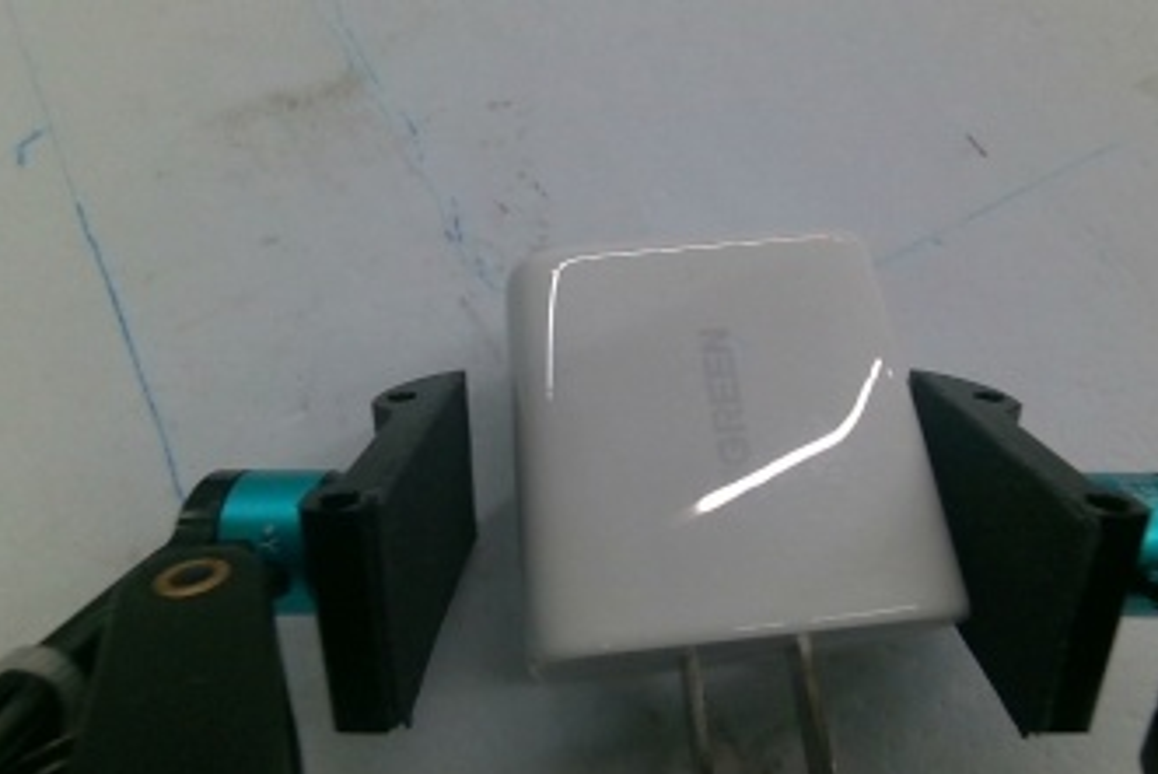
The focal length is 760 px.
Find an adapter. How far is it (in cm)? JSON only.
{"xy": [736, 530], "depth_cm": 7.5}
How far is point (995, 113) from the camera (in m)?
0.140
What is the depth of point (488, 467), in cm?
10.6
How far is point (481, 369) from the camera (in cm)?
11.7
